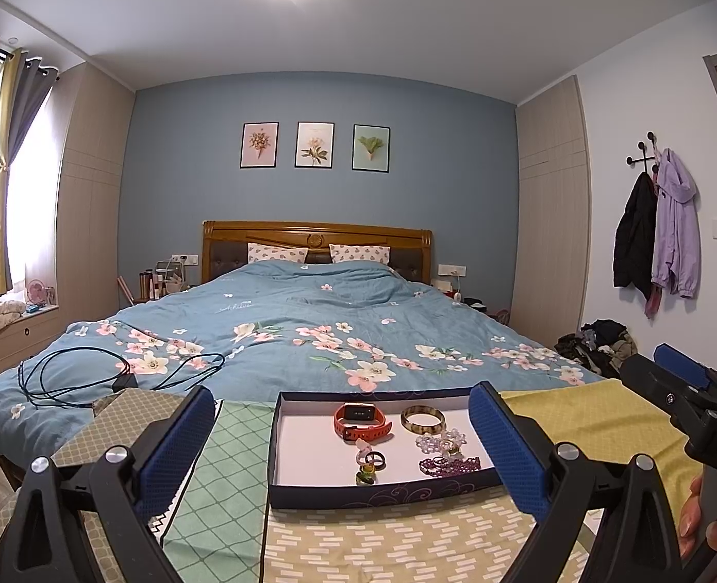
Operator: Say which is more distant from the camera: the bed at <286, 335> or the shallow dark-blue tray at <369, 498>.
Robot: The bed
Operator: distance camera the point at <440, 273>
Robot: About 8.5 feet
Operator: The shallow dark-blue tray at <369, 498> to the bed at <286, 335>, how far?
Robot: About 2.1 feet
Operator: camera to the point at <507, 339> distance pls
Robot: About 3.7 feet
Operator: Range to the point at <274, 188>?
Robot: About 7.8 feet
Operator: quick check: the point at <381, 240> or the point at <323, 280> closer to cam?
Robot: The point at <323, 280>
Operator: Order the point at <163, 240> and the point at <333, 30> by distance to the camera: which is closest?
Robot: The point at <333, 30>
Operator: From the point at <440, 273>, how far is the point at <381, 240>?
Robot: About 2.0 feet
